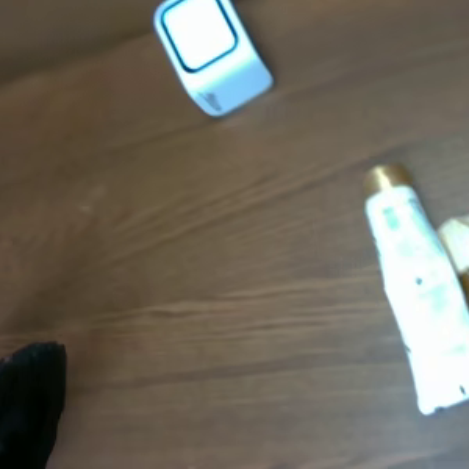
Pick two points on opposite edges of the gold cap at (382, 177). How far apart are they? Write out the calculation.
Physical span ≈ 4.1 cm
Edges: (364, 182), (407, 172)
Span in pixels = √((407 - 364)² + (182 - 172)²) = 44 px
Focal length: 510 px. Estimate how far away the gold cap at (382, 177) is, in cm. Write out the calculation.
Depth = focal length × physical span / span in pixels = 510 × 4.1 / 44 = 47.5 cm
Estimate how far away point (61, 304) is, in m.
0.596
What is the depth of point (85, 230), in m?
0.621
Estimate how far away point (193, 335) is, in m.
0.528
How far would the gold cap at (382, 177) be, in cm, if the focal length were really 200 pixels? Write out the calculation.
Depth = focal length × physical span / span in pixels = 200 × 4.1 / 44 = 18.6 cm
